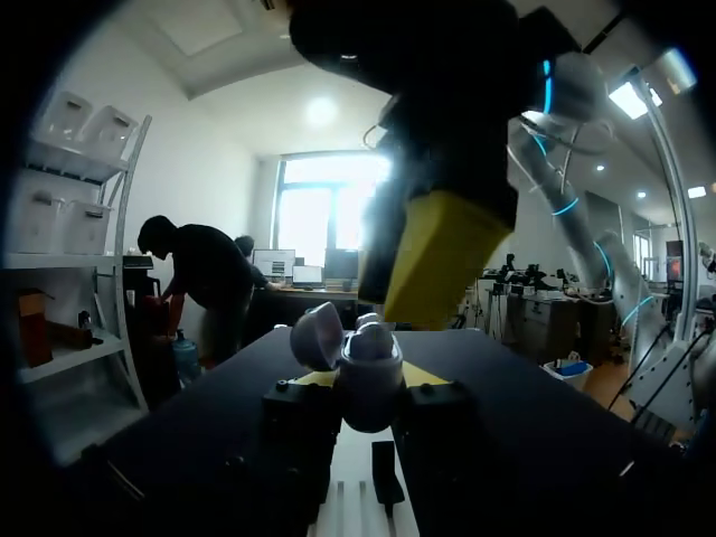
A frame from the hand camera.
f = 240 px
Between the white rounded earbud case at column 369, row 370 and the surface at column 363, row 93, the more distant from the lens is the surface at column 363, row 93.
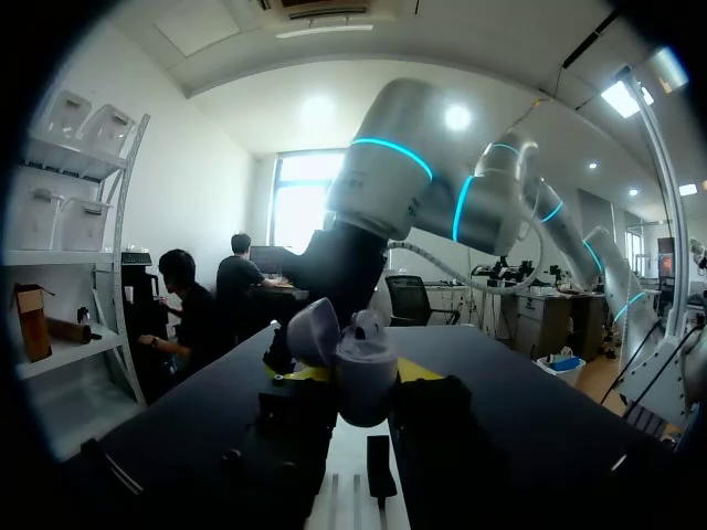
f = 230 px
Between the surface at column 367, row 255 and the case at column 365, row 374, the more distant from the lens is the surface at column 367, row 255.
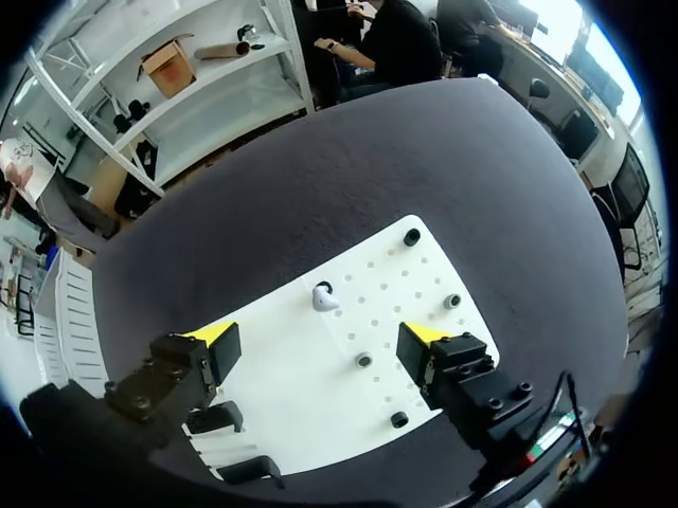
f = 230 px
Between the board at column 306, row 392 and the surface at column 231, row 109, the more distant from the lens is the surface at column 231, row 109.
